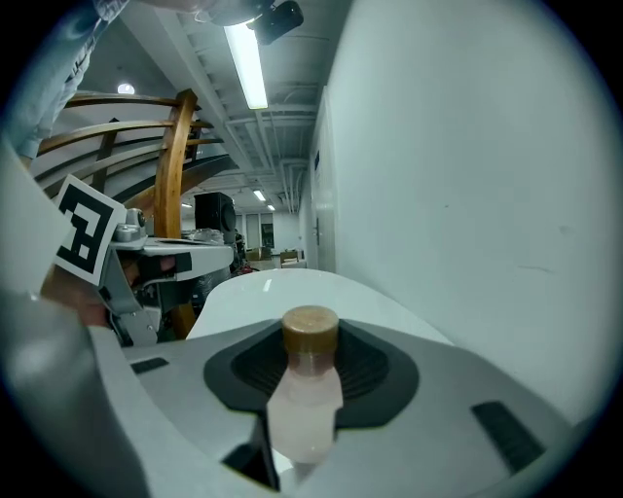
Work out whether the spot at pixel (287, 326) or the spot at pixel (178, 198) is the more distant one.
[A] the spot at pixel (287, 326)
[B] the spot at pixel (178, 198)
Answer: B
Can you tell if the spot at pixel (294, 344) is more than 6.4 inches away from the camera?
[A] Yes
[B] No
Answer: B
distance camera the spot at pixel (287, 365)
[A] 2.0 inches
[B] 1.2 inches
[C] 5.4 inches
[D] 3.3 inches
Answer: D
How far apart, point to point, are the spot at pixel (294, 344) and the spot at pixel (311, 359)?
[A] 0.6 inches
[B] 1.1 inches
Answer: A
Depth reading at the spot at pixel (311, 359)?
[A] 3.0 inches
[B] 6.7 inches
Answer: A
